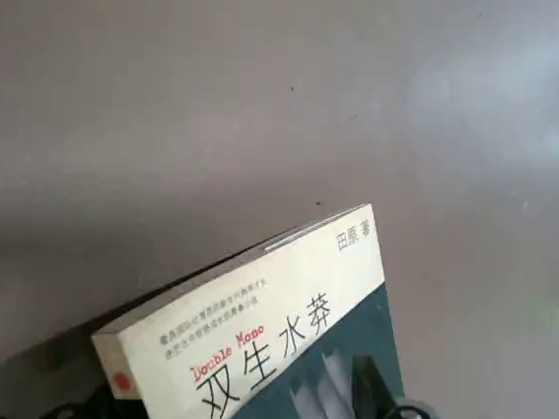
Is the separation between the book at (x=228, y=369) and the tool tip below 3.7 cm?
Yep
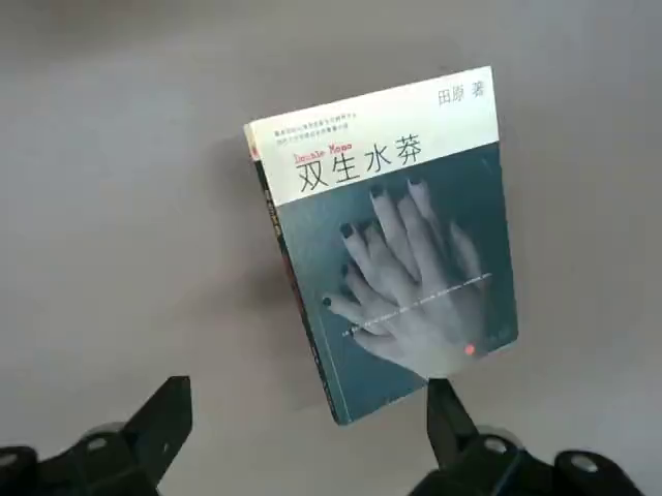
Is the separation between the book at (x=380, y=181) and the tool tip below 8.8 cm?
Nope
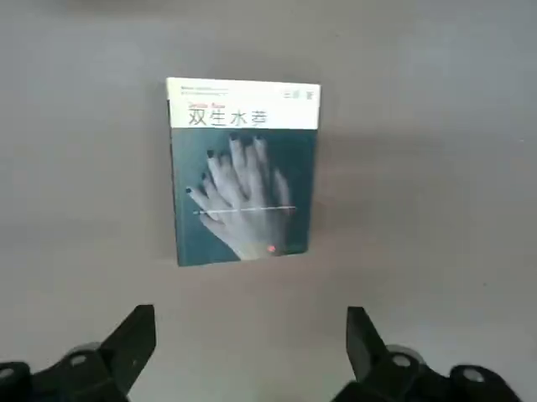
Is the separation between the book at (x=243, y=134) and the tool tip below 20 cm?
Nope
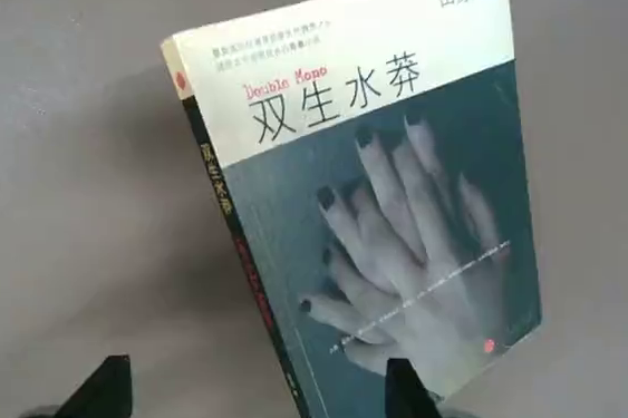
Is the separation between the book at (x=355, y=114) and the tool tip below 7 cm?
Nope
